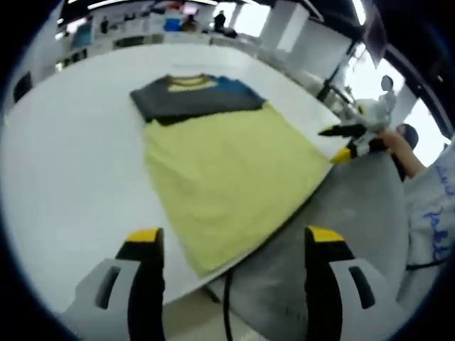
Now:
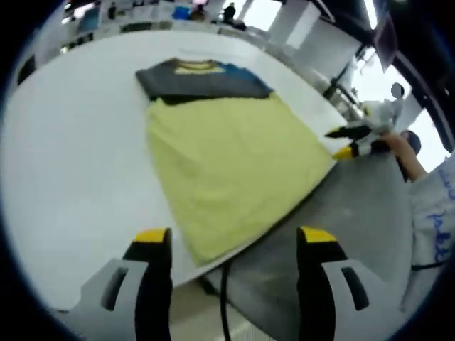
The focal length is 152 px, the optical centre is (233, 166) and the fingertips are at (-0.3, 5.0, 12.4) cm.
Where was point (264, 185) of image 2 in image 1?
[261, 196]
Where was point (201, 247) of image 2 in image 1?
[202, 259]
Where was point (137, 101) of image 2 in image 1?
[133, 121]
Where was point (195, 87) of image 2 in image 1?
[189, 105]
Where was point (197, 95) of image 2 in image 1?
[191, 113]
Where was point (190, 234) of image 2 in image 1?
[190, 247]
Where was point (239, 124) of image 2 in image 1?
[234, 138]
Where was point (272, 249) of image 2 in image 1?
[270, 257]
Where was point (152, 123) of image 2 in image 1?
[149, 147]
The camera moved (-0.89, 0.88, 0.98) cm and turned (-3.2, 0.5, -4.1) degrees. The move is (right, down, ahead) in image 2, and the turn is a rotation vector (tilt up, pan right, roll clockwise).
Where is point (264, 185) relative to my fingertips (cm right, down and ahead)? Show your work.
Match in image 1: (261, 196)
Lens distortion: small
Without the rotation = (261, 196) rotated by (3.2, -0.5, 4.1) degrees = (257, 189)
Shift in x = 257 − 264 = -7 px, too small to triangulate
Depth ≈ 20.7 cm
Right of the camera ≈ 4.4 cm
Down from the camera ≈ 2.6 cm
Offset = (right, down, depth) − fingertips = (4.4, 2.6, 20.7) − (-0.3, 5.0, 12.4) = (4.7, -2.4, 8.3) cm
Would closing now pinch that exact spot? no
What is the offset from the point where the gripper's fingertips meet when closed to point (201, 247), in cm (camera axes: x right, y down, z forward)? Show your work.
Match in image 1: (202, 259)
Lens distortion: too large to triangulate
Depth ≈ 13.4 cm
Right of the camera ≈ -3.1 cm
Down from the camera ≈ 8.1 cm
Offset = (right, down, depth) − fingertips = (-3.1, 8.1, 13.4) − (-0.3, 5.0, 12.4) = (-2.8, 3.1, 1.0) cm
Would closing now pinch that exact spot? no
